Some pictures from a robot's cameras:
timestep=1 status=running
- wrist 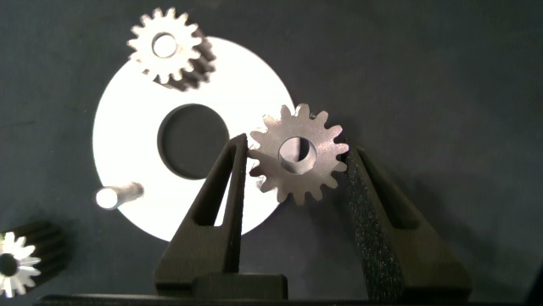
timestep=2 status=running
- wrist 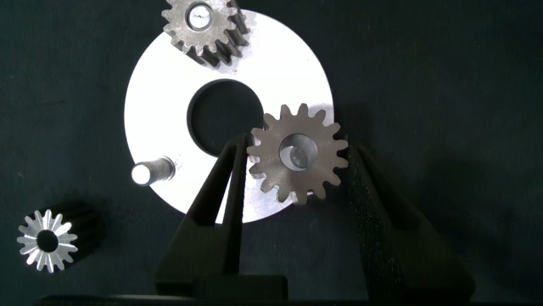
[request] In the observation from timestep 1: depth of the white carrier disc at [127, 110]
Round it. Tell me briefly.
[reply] Looks like 18 cm.
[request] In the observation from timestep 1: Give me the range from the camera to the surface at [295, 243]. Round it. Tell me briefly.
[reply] That's 19 cm.
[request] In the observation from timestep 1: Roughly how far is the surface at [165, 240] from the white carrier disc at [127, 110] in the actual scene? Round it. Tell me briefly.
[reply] About 9 cm apart.
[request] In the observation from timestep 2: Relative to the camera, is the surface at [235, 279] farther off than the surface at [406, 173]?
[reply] no
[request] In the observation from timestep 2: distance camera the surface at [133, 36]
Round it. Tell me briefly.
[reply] The surface at [133, 36] sits about 18 cm away.
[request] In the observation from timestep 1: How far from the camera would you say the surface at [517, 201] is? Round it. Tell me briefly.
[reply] 18 cm, roughly.
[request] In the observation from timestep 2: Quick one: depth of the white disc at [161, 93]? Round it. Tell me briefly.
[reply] Roughly 18 cm.
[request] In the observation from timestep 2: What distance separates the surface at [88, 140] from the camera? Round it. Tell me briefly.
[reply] 19 cm from the camera.
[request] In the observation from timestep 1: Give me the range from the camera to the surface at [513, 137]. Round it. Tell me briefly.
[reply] The camera is 18 cm from the surface at [513, 137].
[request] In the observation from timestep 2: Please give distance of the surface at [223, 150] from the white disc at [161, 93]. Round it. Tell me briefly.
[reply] About 10 cm apart.
